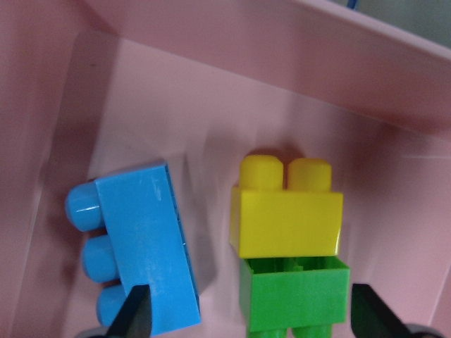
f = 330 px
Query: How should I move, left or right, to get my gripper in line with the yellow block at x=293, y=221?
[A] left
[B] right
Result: B
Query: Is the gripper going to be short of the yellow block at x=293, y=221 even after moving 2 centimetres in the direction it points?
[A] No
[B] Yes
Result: B
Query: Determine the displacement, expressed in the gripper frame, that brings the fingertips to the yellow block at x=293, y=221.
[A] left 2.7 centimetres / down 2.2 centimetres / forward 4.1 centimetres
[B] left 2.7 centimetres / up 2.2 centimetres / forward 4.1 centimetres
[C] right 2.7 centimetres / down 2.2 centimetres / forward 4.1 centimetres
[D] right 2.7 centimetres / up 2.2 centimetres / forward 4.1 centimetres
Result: D
